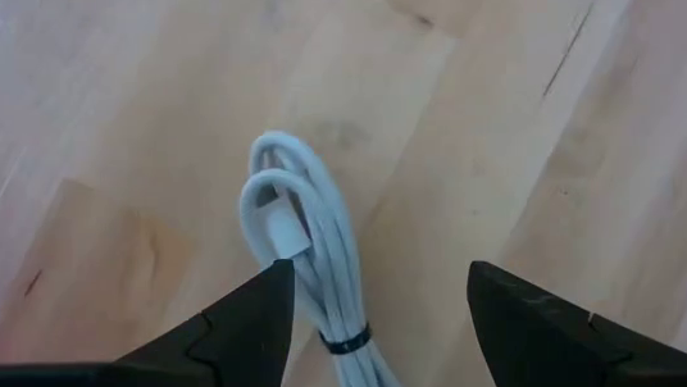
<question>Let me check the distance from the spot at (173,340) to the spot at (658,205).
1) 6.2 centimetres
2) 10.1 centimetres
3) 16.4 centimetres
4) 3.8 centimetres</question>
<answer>3</answer>
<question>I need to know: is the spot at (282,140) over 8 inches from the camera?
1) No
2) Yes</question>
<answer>1</answer>
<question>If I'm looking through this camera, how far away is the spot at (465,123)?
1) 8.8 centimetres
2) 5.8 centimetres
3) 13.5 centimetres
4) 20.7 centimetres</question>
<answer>3</answer>
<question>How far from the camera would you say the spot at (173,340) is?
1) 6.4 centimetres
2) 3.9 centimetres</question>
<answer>1</answer>
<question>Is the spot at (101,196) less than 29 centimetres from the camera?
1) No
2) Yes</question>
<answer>2</answer>
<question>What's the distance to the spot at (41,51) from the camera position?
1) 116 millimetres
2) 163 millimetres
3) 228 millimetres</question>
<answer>1</answer>
